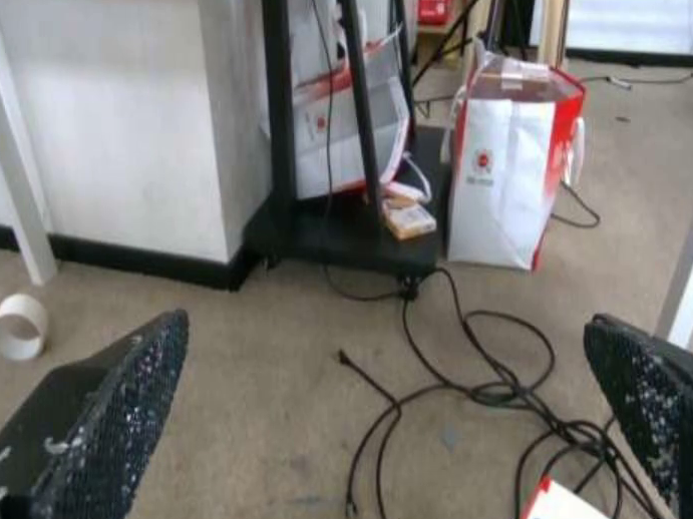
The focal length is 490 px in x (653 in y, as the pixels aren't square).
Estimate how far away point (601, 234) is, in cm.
121.0
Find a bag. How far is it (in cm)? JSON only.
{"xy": [517, 109], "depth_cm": 96.0}
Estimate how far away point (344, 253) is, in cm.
99.4
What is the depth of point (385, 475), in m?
0.702
